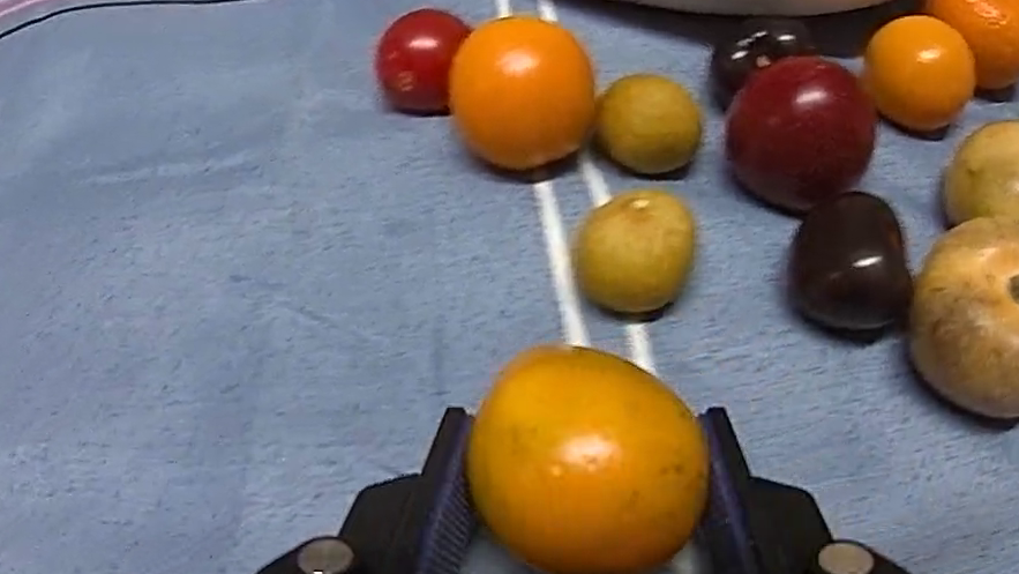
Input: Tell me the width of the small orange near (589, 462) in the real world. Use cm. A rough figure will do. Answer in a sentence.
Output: From the image, the width of the small orange near (589, 462) is estimated at 4 centimeters.
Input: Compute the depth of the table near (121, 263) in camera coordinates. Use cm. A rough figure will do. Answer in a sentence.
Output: From the look of it, the table near (121, 263) is 16 centimeters from the camera.
